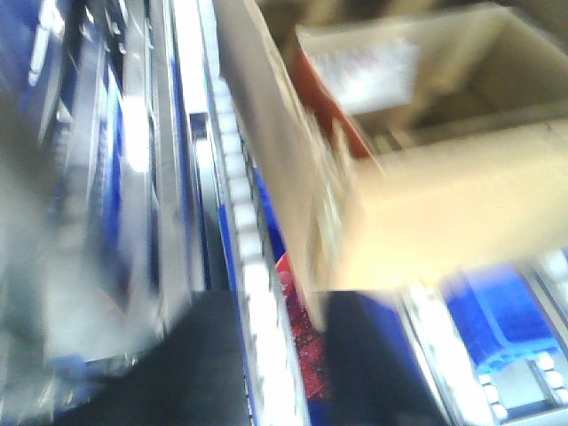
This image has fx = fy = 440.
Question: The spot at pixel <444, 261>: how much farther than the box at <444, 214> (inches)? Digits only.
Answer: 2.5

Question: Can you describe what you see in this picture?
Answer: An open cardboard box with something reddish-orange and white inside sits among metal rails and rows of white rollers, with blue plastic and a red object visible lower down and blurry dark shapes at the bottom edge.

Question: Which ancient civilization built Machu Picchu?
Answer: Machu Picchu was built by the Inca civilization in the 15th century.

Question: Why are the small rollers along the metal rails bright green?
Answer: The rollers aren't green; they are white.

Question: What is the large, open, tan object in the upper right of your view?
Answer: It is an open cardboard box.

